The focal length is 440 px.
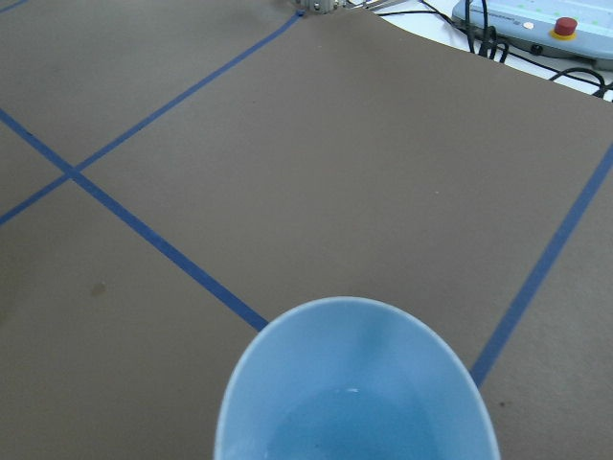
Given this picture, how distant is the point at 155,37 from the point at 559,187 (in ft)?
1.671

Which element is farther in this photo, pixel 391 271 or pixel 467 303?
pixel 391 271

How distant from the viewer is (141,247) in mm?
372

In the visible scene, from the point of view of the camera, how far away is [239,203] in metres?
0.394

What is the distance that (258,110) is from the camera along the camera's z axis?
472mm

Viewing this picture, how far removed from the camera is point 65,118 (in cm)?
49.0

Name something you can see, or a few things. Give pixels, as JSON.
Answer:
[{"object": "water", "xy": [351, 425]}]

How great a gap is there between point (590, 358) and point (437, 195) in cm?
16.5

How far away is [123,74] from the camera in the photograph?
53.5cm

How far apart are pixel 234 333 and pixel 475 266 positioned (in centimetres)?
18.8

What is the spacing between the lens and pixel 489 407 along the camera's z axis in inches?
10.88

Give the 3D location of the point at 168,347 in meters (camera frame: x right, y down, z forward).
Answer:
(-0.099, 0.085, 0.316)

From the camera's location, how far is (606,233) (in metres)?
0.348

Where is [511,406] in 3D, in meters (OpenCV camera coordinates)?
(0.128, 0.112, 0.275)

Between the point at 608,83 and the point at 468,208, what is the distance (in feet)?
1.227

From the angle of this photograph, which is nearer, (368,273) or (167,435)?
(167,435)

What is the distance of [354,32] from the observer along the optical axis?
551mm

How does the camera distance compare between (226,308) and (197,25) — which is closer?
(226,308)
